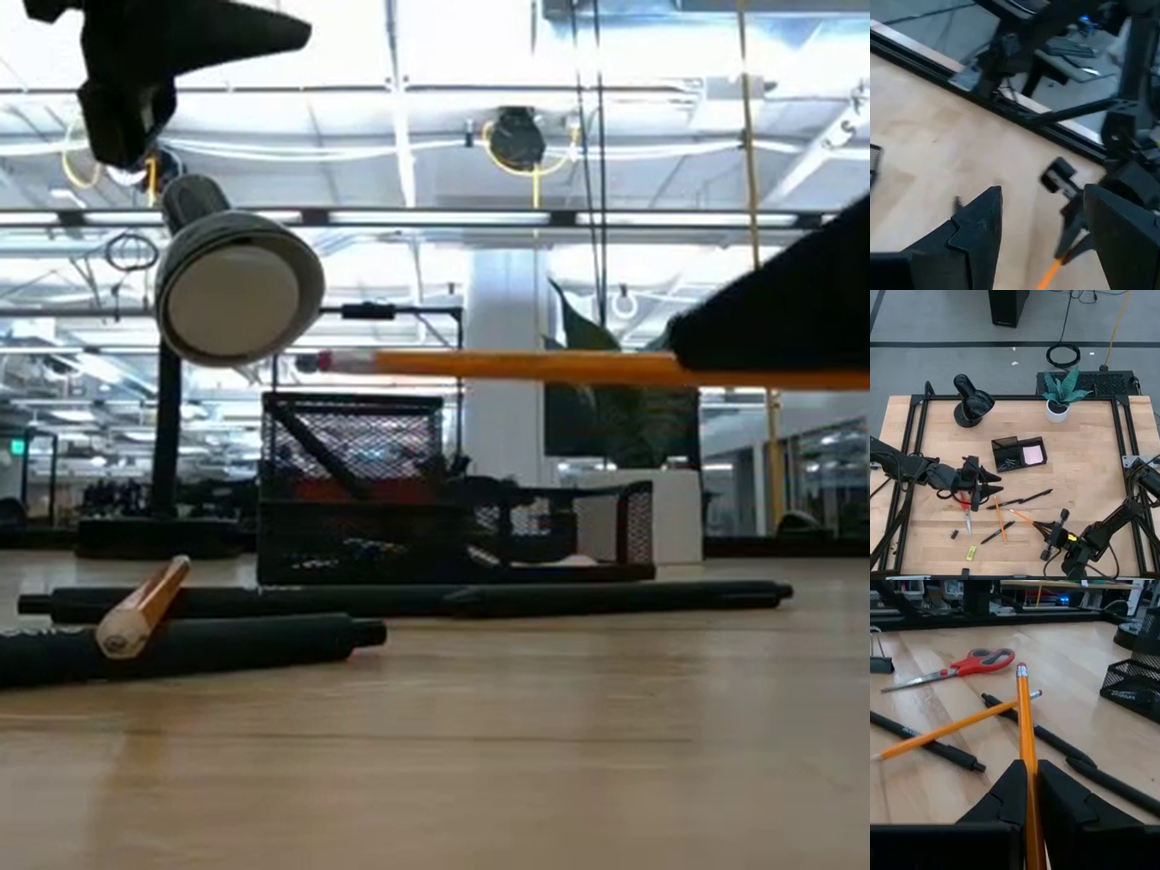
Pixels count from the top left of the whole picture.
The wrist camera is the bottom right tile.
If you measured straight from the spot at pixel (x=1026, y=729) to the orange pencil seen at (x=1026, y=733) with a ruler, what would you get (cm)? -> I get 0.3 cm.
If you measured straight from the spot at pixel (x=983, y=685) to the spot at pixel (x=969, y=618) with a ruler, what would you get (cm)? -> I get 27.4 cm.
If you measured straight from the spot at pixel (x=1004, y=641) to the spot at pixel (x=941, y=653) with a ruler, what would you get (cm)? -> I get 13.5 cm.
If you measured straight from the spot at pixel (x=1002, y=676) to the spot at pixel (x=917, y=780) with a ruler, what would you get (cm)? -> I get 20.7 cm.
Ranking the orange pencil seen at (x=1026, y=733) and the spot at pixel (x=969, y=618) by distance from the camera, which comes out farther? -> Farther: the spot at pixel (x=969, y=618)
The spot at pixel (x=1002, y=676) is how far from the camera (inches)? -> Estimated at 14.0 in.
